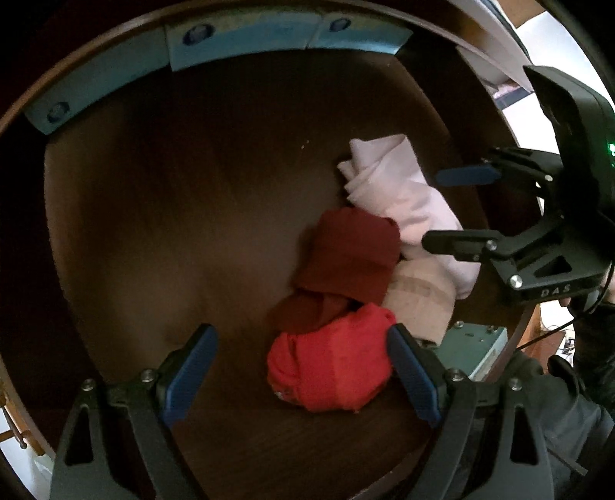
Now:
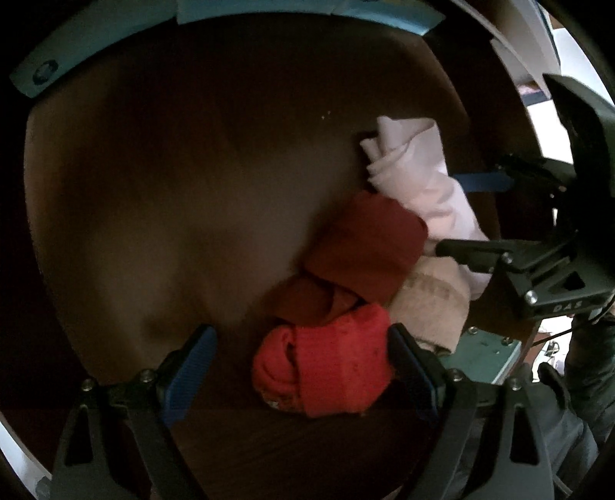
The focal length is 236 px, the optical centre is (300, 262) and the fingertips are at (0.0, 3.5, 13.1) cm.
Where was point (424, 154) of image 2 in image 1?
[397, 168]
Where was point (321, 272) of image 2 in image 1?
[308, 284]
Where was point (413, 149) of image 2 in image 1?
[385, 165]
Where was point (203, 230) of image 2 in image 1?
[208, 250]
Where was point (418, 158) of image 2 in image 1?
[391, 172]
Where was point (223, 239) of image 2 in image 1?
[225, 262]
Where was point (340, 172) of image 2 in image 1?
[322, 194]
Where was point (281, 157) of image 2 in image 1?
[268, 186]
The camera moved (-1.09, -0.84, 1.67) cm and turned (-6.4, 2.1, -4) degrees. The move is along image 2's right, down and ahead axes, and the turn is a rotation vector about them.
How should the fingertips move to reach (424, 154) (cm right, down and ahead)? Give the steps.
In image 1: (397, 168)
Lens distortion: too large to triangulate
Depth ≈ 12.1 cm
Right of the camera ≈ 7.7 cm
Down from the camera ≈ -6.8 cm
Offset = (right, down, depth) - fingertips = (7.7, -6.8, 12.1) - (0.0, 3.5, 13.1) = (7.7, -10.3, -1.0) cm
Would the fingertips close on that exact spot? no
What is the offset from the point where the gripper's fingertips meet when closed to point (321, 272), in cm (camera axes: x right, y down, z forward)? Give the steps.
In image 1: (308, 284)
Lens distortion: small
Without the rotation = (308, 284) rotated by (6.4, -2.1, 4) degrees = (299, 258)
Shift in x = 299 - 321 = -22 px
Pixels from centre = 299 - 300 = -1 px
Depth = (focal length × move right - pixels from centre × move ahead) / shift = (236 × (-1.09) - (-1) × 1.67) / (-22) = (-257.24 - (-1.67)) / (-22) = -255.57 / (-22) = 11.6 cm
Right of the camera = (x - centre x) × depth / focal length = (321 - 300) × 11.6 / 236 = 1.0 cm
Down from the camera = (y - centre y) × depth / focal length = (272 - 262) × 11.6 / 236 = 0.5 cm
Offset = (right, down, depth) - fingertips = (1.0, 0.5, 11.6) - (0.0, 3.5, 13.1) = (1.0, -3.0, -1.5) cm
Would the fingertips close on that exact spot? no
